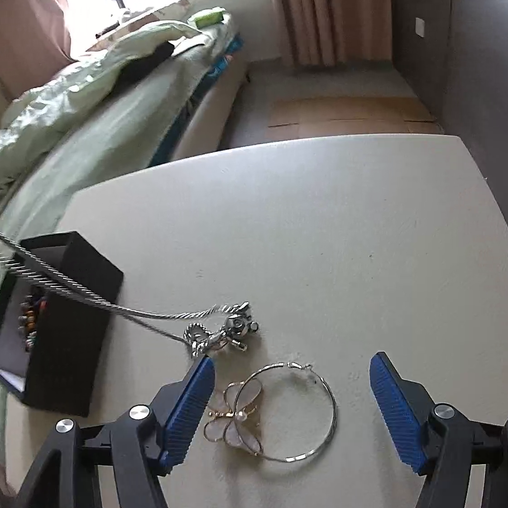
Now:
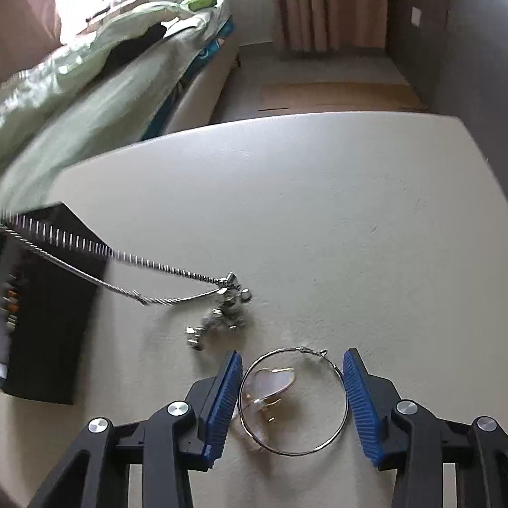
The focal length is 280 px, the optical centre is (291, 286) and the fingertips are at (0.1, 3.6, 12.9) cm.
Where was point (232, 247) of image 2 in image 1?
[240, 269]
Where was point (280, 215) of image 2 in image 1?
[285, 238]
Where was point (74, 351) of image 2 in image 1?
[91, 365]
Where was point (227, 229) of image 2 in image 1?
[235, 252]
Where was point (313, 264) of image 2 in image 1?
[317, 285]
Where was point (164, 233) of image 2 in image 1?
[174, 256]
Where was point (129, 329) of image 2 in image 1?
[142, 345]
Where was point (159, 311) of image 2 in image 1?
[170, 329]
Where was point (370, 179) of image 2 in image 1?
[371, 203]
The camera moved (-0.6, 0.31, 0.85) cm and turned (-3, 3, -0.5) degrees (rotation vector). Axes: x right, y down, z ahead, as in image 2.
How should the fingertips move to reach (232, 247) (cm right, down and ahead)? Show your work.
In image 1: (240, 269)
Lens distortion: small
Without the rotation = (240, 269) rotated by (3, -3, 0.5) degrees = (225, 253)
Parallax in x = 225 - 232 = -7 px, too small to triangulate
Depth ≈ 15.7 cm
Right of the camera = (x - centre x) × depth / focal length = (232 - 291) × 15.7 / 280 = -3.3 cm
Down from the camera = (y - centre y) × depth / focal length = (247 - 286) × 15.7 / 280 = -2.2 cm
From the fingertips = (right, down, depth) - fingertips = (-3.3, -2.2, 15.7) - (0.1, 3.6, 12.9) = (-3.4, -5.8, 2.8) cm
Between the fingers? no
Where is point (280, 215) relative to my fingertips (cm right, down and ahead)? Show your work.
In image 1: (285, 238)
Lens distortion: small
Without the rotation = (285, 238) rotated by (3, -3, 0.5) degrees = (271, 222)
Parallax in x = 271 - 280 = -9 px, too small to triangulate
Depth ≈ 16.3 cm
Right of the camera = (x - centre x) × depth / focal length = (280 - 291) × 16.3 / 280 = -0.6 cm
Down from the camera = (y - centre y) × depth / focal length = (215 - 286) × 16.3 / 280 = -4.1 cm
From the fingertips = (right, down, depth) - fingertips = (-0.6, -4.1, 16.3) - (0.1, 3.6, 12.9) = (-0.7, -7.7, 3.4) cm
Between the fingers? no
